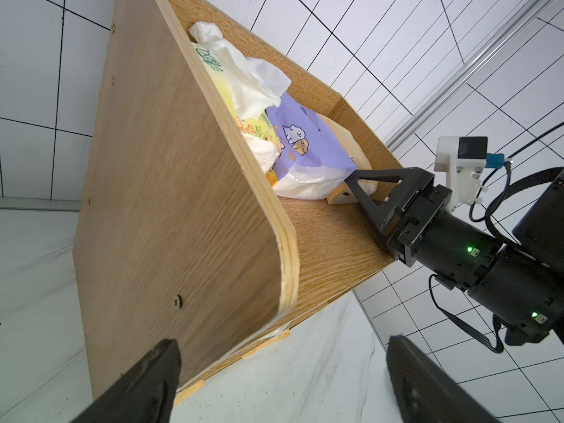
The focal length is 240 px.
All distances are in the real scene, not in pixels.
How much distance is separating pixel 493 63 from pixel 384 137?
0.300m

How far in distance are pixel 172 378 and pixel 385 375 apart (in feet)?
2.533

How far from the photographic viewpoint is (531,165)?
588 mm

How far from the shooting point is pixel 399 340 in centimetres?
8.8

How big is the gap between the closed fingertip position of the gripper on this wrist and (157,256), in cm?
9.8

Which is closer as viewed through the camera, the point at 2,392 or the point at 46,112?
the point at 2,392

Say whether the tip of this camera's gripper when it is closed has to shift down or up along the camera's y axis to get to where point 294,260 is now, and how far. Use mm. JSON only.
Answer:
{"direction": "up", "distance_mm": 34}

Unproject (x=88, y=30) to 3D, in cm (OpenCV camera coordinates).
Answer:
(-23.7, -20.7, 28.2)

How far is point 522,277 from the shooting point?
18.0 centimetres

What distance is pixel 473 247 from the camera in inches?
7.78

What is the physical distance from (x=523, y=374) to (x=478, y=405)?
0.792m

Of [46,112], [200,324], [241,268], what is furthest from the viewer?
[46,112]

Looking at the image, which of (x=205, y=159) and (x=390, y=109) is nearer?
(x=205, y=159)

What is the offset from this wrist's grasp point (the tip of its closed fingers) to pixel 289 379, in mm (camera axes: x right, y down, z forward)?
(19, 273, 393)

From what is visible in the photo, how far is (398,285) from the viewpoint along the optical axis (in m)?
0.778

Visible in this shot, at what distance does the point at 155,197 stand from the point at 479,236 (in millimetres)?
251

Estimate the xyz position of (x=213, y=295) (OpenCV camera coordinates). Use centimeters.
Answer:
(-3.2, 3.6, 10.8)

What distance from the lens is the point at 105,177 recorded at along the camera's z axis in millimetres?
223

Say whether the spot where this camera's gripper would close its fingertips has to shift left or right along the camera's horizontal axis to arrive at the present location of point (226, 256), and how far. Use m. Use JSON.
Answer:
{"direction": "left", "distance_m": 0.020}

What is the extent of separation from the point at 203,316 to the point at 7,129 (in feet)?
1.411

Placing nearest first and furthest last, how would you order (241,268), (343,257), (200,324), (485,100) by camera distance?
(241,268)
(200,324)
(343,257)
(485,100)

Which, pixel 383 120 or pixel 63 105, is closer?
pixel 63 105

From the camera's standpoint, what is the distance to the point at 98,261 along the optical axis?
25.7cm

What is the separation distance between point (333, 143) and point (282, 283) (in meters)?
0.212

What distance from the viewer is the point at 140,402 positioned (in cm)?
7.0

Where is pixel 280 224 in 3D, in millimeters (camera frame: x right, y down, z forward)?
(0, 4, 85)

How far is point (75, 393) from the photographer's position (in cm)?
29.4
